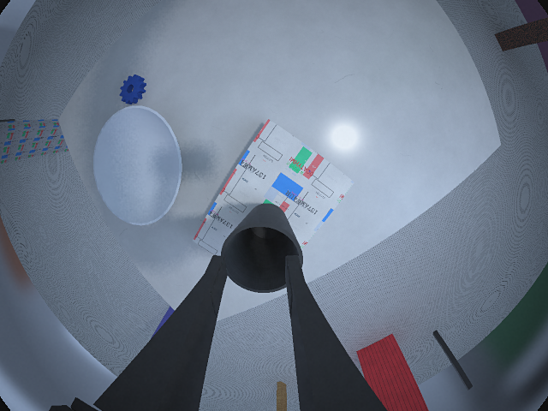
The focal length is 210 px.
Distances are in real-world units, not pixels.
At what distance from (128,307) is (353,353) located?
87.32 inches

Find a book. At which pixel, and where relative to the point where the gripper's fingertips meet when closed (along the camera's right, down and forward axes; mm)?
[278, 184], offset (18, -65, 92)

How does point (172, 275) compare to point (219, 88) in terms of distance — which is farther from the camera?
point (172, 275)

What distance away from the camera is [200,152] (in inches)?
9.64

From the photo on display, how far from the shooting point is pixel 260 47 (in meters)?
0.205

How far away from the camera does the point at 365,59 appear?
204 mm

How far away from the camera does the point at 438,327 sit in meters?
1.516

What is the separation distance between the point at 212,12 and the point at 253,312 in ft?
5.252

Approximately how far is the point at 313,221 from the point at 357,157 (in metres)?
0.097

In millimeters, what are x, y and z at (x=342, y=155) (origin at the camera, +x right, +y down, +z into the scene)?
(84, -62, 242)

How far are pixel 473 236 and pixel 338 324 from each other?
4.657 feet

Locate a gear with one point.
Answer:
[128, 87]

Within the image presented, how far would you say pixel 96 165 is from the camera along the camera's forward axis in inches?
8.38

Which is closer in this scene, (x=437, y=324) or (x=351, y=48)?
(x=351, y=48)

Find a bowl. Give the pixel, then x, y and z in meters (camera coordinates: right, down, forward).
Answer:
(137,165), at (-0.193, -0.056, 0.246)

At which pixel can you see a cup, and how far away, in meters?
[260, 249], 0.222 meters

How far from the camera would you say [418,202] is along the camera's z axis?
25.6 centimetres

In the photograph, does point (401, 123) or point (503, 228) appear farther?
point (503, 228)

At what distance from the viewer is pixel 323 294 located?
1334 millimetres

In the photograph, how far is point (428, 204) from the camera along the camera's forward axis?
0.256m

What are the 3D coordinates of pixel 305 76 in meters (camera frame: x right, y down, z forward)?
(0.038, -0.155, 0.216)
